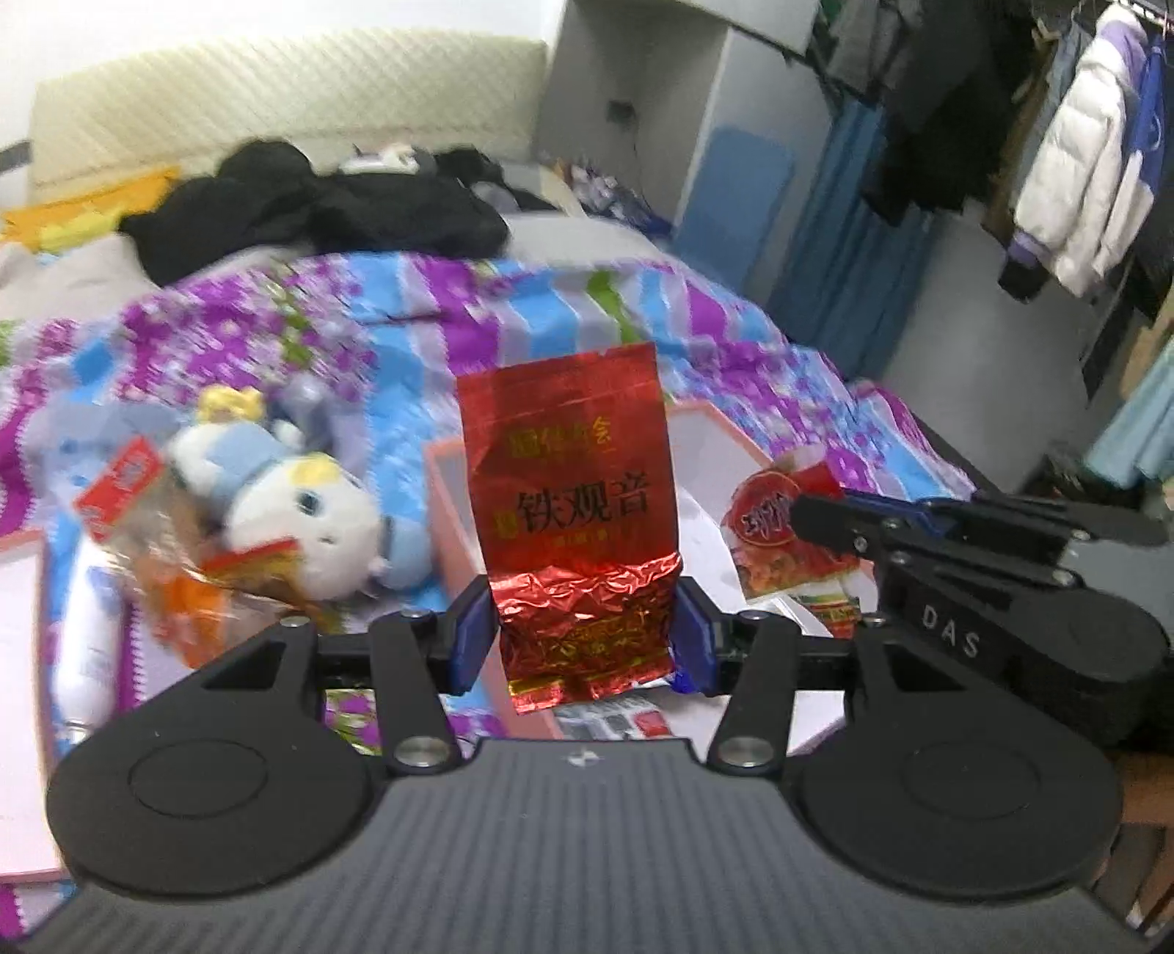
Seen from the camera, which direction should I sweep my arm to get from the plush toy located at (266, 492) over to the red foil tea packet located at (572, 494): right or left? right
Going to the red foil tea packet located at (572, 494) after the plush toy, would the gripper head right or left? right
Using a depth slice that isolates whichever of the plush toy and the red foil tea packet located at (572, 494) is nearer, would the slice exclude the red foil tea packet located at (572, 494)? no
